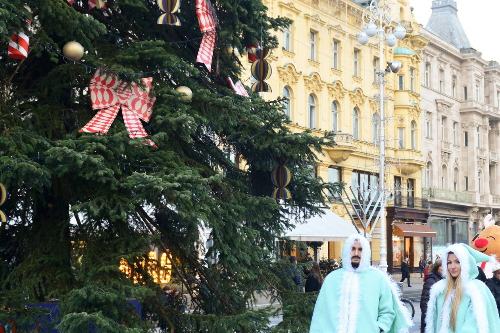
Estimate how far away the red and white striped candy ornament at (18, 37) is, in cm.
762.1
